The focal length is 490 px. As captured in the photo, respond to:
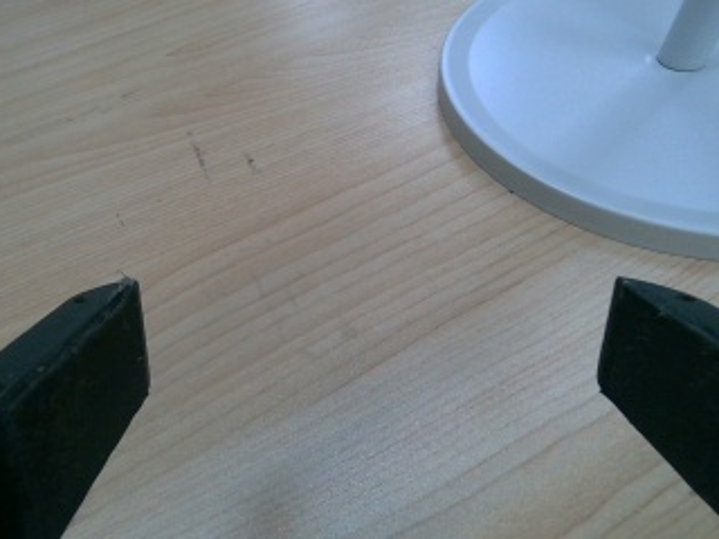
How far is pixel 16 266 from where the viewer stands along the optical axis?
7.67 inches

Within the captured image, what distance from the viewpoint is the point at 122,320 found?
7.9 cm

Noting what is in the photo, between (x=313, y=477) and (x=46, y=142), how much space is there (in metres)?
0.222

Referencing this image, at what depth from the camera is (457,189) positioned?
0.676 ft

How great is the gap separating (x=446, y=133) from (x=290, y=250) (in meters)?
0.093

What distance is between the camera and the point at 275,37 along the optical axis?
28.6cm

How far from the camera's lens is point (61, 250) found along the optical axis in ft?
0.651

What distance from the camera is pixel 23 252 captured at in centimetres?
19.9

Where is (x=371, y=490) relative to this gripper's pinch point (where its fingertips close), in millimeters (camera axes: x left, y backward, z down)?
(-3, -26, 56)

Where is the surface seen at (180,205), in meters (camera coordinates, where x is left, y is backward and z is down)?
(0.079, -0.210, -0.028)

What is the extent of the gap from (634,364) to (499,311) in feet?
0.273

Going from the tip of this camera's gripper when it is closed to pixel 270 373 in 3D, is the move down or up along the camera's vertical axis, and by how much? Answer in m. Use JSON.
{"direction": "down", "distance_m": 0.028}

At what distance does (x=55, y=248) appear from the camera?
0.654 ft

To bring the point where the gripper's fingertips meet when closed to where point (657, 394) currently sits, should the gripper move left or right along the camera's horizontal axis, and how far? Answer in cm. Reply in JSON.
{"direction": "right", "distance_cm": 4.9}

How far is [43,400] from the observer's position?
59 millimetres

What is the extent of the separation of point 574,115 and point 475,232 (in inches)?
2.81

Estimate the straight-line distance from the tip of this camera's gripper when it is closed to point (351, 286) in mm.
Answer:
67

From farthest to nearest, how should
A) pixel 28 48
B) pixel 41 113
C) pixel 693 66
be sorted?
pixel 28 48
pixel 41 113
pixel 693 66

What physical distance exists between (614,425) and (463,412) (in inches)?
1.68

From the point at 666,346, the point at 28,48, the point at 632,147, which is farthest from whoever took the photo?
the point at 28,48

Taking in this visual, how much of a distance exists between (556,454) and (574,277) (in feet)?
0.210

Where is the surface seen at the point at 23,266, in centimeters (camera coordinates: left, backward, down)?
(14.2, -19.5, -0.1)

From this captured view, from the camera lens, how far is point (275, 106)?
24.7cm

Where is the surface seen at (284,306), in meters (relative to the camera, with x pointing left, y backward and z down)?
(0.028, -0.177, 0.014)

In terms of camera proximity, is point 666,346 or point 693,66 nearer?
point 666,346

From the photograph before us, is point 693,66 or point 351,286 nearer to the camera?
point 351,286

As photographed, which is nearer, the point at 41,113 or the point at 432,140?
the point at 432,140
